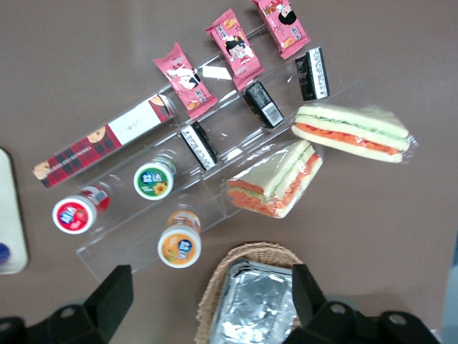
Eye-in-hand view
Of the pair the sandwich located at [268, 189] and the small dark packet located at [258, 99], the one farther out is the small dark packet.
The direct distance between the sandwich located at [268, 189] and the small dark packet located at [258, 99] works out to 16 centimetres.
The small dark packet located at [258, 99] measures 3 centimetres across.
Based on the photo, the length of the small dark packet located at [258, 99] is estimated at 7 centimetres.
